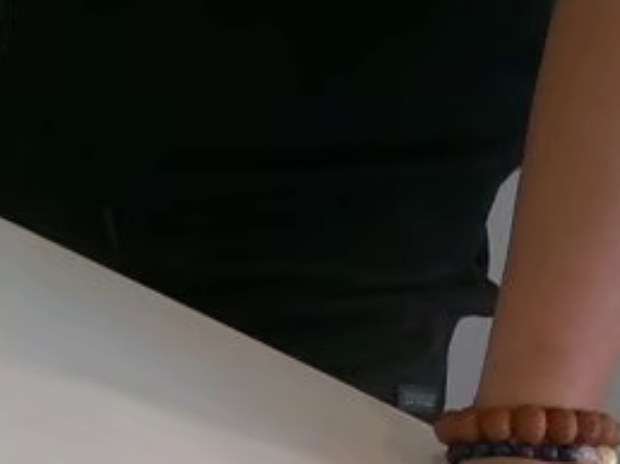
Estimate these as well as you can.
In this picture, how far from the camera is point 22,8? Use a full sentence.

The depth of point 22,8 is 56.2 centimeters.

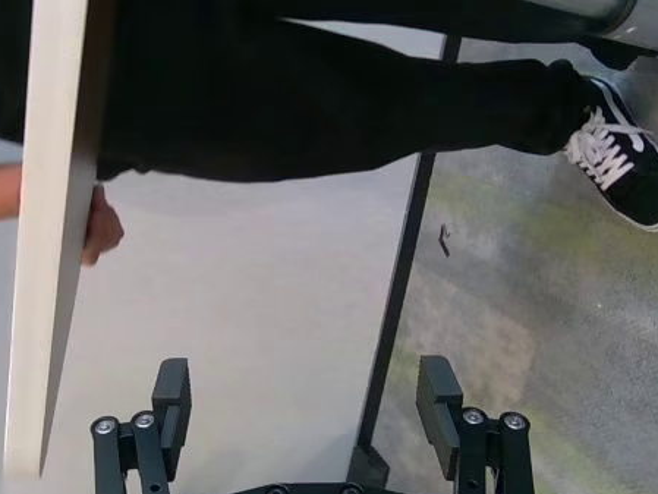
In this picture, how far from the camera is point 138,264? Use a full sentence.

The depth of point 138,264 is 113.3 centimeters.

